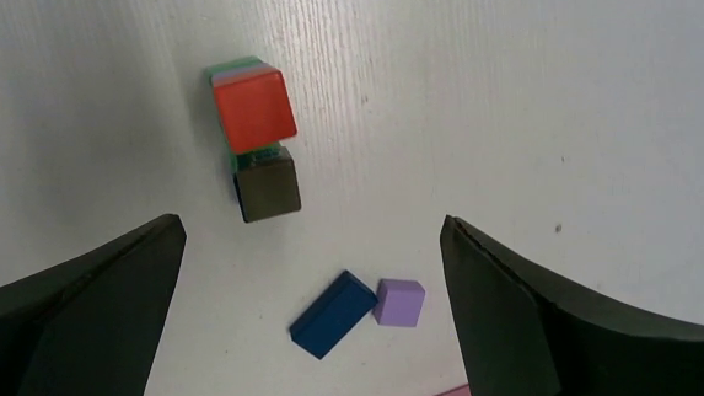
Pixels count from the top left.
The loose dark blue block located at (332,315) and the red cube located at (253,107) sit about eighteen centimetres from each other.
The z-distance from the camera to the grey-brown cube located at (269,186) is twenty-five centimetres.
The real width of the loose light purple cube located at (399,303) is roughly three centimetres.
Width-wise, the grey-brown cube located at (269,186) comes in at three centimetres.
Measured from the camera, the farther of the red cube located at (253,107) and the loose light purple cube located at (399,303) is the loose light purple cube.
